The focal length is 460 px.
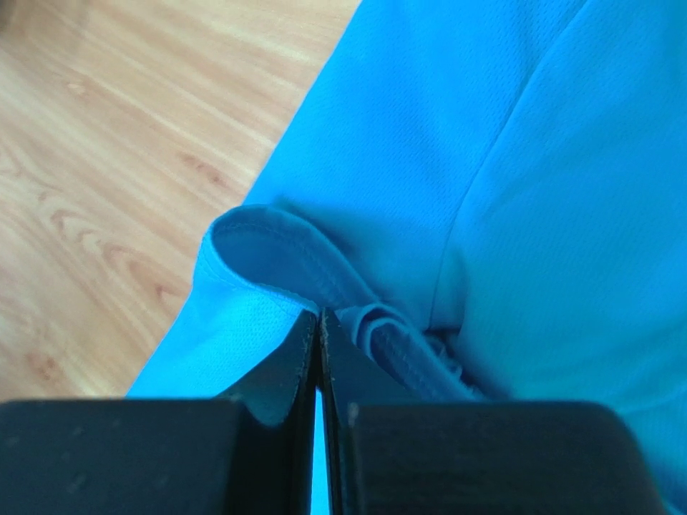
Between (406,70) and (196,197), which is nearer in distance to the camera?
(406,70)

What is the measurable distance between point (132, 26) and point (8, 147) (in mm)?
108

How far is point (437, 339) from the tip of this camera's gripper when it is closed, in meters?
0.047

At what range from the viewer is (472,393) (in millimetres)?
165

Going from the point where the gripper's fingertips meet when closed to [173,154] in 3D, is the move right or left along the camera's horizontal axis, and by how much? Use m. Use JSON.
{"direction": "left", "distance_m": 0.068}

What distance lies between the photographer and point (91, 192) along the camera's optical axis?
0.224 meters

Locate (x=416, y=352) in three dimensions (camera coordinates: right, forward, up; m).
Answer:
(0.023, 0.150, -0.031)

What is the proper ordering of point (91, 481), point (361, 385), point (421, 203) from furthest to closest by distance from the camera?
point (421, 203) → point (361, 385) → point (91, 481)

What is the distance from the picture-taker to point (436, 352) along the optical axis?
165 mm

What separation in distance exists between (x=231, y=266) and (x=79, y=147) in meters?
0.123

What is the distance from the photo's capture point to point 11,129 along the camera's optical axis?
9.21 inches

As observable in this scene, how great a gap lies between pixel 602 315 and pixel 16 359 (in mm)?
323

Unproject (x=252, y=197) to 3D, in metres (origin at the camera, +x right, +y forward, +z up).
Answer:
(-0.037, 0.184, 0.024)

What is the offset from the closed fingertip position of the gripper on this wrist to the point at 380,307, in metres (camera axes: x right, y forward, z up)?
(0.019, 0.003, 0.000)

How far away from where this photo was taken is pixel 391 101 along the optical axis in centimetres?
15.8

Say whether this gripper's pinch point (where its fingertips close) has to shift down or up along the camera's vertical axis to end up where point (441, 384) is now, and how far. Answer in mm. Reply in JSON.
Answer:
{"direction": "down", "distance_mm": 24}

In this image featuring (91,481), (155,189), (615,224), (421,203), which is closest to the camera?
(91,481)

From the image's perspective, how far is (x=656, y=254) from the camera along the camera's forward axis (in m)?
0.138

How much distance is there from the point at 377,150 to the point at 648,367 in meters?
0.112

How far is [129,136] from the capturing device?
207mm

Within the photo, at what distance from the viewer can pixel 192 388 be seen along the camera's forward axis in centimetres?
18.4

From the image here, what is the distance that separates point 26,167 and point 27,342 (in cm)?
11.1

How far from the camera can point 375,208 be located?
0.167m

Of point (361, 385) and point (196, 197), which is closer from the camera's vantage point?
point (361, 385)

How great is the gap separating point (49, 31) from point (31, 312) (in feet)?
0.516

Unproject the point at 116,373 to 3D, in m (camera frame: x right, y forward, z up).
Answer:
(-0.127, 0.250, -0.065)

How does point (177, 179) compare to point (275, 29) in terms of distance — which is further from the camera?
point (177, 179)
